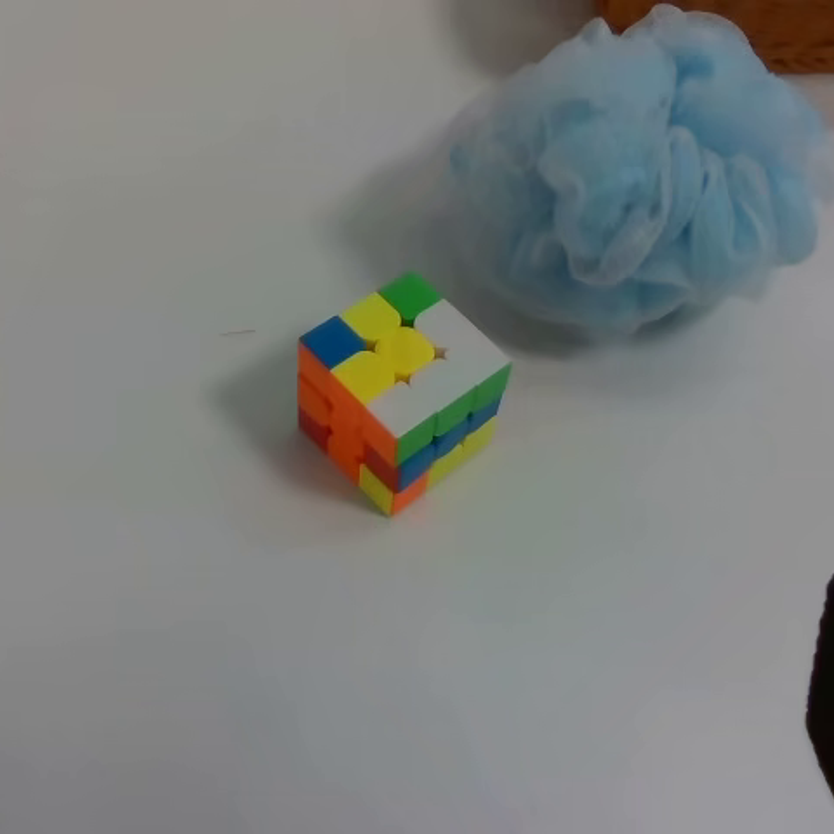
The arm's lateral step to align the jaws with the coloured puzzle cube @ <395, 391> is 1.2 cm to the right.
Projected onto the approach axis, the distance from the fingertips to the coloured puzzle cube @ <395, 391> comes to 16.8 cm.
